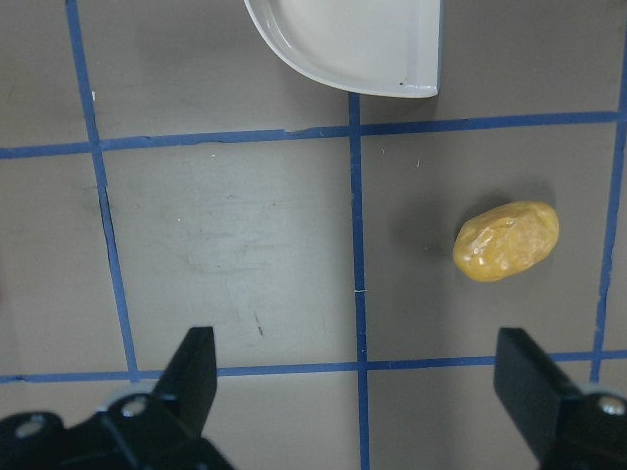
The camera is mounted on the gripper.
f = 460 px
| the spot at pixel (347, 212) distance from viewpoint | 17.1 inches |
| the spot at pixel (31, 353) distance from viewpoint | 18.0 inches |
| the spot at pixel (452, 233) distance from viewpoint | 17.2 inches |
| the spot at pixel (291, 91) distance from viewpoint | 16.5 inches |
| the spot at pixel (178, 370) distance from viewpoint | 4.6 inches |
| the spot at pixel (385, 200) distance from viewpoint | 17.0 inches |
